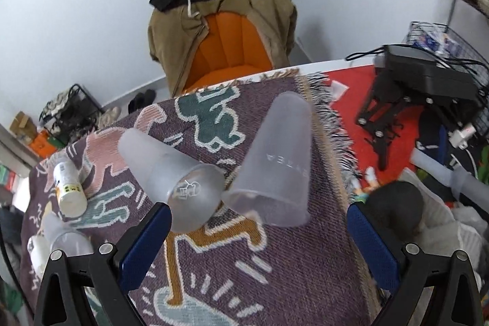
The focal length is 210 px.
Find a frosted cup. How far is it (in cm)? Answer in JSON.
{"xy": [269, 191], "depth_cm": 16.5}
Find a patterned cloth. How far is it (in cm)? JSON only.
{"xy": [233, 284], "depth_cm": 19.7}
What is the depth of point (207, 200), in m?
0.240
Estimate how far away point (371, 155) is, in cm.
24.9
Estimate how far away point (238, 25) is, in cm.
72.1
